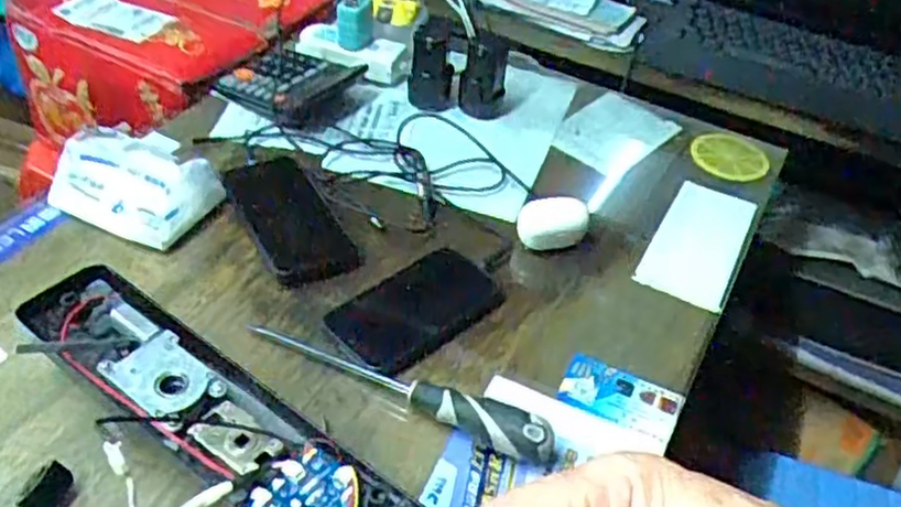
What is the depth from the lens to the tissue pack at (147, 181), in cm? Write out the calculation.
Edges: (64, 144), (211, 211)
Actual span across the view ~ 14.8 cm
Span in pixels = sqrt((211 - 64)**2 + (211 - 144)**2) = 162 px
Focal length ~ 790 px
Depth = focal length * actual span / span in pixels = 790 * 14.8 / 162 = 72.2 cm
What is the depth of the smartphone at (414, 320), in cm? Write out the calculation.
Edges: (348, 351), (484, 271)
Actual span across the view ~ 13.1 cm
Span in pixels = sqrt((484 - 348)**2 + (351 - 271)**2) = 158 px
Depth = focal length * actual span / span in pixels = 790 * 13.1 / 158 = 65.5 cm
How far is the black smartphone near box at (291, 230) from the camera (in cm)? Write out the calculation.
Edges: (256, 162), (326, 278)
Actual span across the view ~ 12.2 cm
Span in pixels = sqrt((326 - 256)**2 + (278 - 162)**2) = 135 px
Depth = focal length * actual span / span in pixels = 790 * 12.2 / 135 = 71.4 cm
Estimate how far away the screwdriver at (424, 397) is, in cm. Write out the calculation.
Edges: (249, 327), (554, 449)
Actual span across the view ~ 24.4 cm
Span in pixels = sqrt((554 - 249)**2 + (449 - 327)**2) = 328 px
Depth = focal length * actual span / span in pixels = 790 * 24.4 / 328 = 58.8 cm
